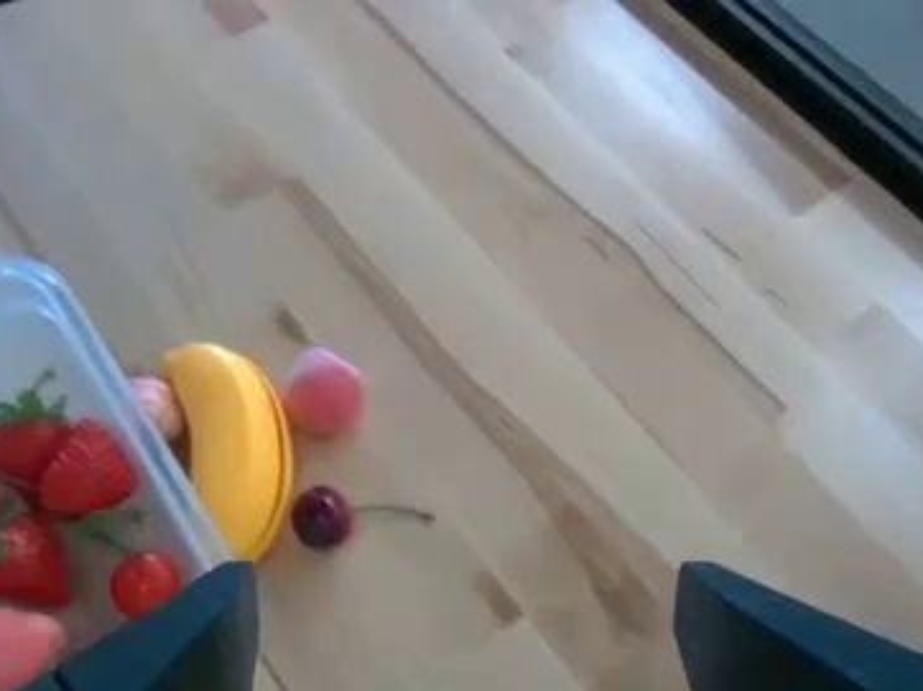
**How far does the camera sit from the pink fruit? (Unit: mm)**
Around 317mm.

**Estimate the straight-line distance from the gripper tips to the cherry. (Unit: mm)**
Around 198mm.

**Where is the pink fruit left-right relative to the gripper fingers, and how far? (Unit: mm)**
Left 43mm.

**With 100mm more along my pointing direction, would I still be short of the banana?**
Yes.

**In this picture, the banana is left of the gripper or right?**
Left.

